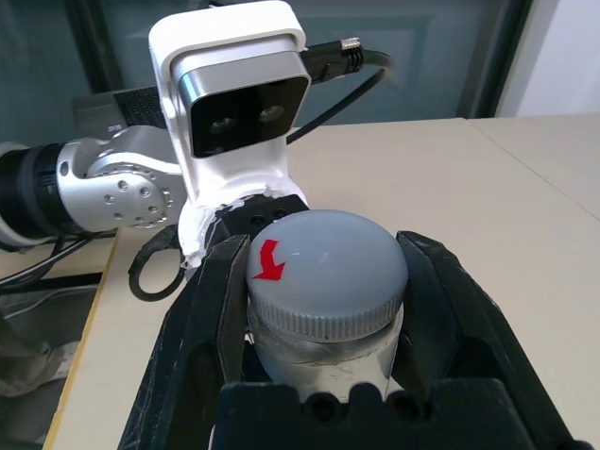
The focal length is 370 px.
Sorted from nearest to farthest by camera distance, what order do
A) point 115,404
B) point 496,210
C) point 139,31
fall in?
point 115,404 → point 496,210 → point 139,31

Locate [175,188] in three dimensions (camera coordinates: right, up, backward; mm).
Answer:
(-78, 23, -232)

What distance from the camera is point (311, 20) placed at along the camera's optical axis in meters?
1.130

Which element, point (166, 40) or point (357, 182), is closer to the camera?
point (166, 40)

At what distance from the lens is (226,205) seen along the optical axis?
0.182 metres

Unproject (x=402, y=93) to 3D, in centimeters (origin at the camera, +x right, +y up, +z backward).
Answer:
(36.5, 47.2, -134.3)

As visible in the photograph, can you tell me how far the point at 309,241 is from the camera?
0.404 ft

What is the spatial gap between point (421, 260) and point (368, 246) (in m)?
0.017

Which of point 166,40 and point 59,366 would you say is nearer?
point 166,40

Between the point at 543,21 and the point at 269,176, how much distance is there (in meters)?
1.478

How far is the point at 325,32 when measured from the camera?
1161mm

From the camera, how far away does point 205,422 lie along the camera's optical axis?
78 mm

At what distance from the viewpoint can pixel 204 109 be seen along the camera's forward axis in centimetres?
13.4

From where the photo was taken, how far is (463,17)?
123.0cm

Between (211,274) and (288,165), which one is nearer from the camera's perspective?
(211,274)

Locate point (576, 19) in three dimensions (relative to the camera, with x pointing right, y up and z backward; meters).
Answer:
(0.876, 0.653, -1.189)

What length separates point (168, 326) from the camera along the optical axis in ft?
0.269

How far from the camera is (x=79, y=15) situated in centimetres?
94.4

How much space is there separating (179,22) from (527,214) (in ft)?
1.619

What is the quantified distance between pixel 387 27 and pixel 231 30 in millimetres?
1237

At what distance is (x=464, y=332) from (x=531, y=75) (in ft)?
5.104

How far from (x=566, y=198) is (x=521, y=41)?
1087mm

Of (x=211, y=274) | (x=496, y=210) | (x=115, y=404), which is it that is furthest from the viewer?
(x=496, y=210)
